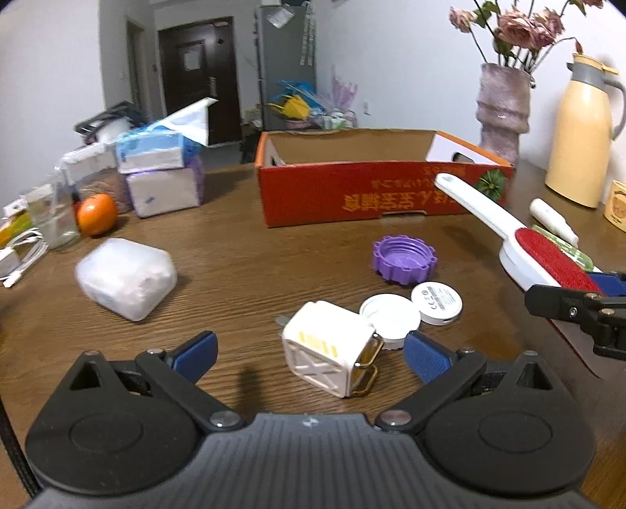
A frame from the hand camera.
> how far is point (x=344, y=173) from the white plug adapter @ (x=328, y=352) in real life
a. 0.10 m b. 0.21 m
b
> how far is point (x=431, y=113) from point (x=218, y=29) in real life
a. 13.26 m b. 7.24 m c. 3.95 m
c
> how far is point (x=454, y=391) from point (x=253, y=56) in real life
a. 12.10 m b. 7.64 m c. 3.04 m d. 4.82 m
d
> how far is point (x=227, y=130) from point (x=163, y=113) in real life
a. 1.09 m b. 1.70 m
a
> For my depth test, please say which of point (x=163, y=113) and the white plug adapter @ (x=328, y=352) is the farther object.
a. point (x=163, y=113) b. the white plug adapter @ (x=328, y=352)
a
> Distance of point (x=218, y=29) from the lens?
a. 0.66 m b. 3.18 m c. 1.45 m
b
